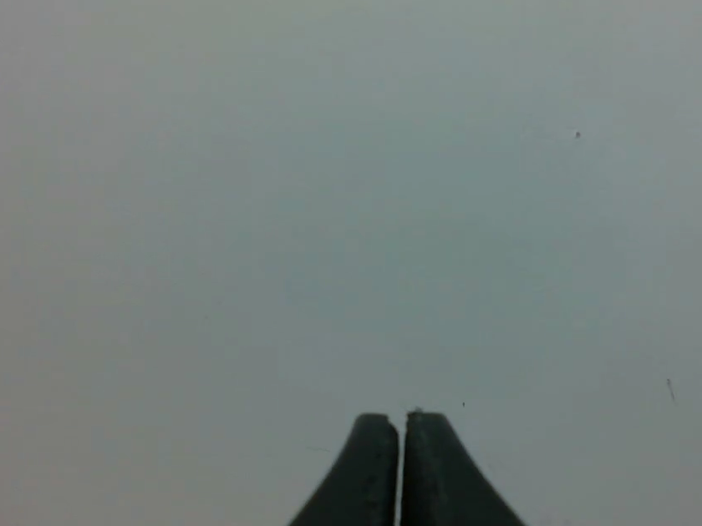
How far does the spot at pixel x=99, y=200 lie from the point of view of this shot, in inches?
Approximately 13.8 in.
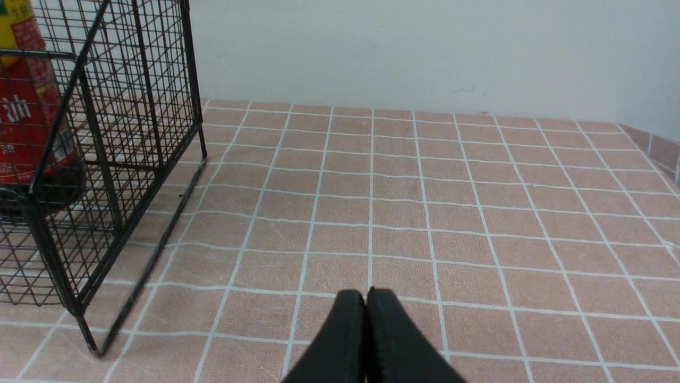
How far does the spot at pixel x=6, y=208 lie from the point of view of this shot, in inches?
Approximately 13.0 in.
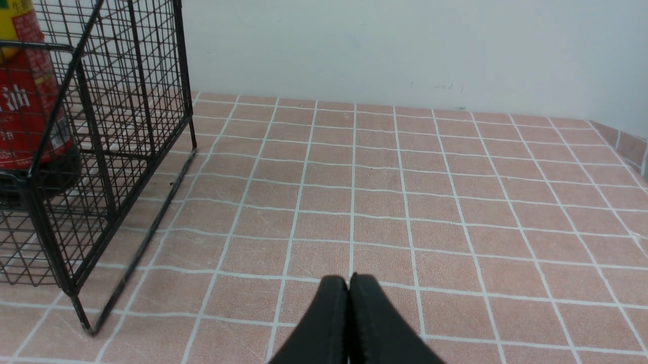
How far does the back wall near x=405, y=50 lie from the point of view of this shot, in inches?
Approximately 21.8 in.
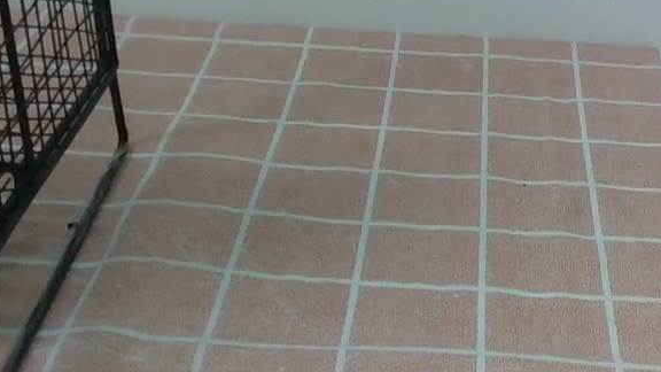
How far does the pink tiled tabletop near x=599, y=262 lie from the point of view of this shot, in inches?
Approximately 16.5 in.
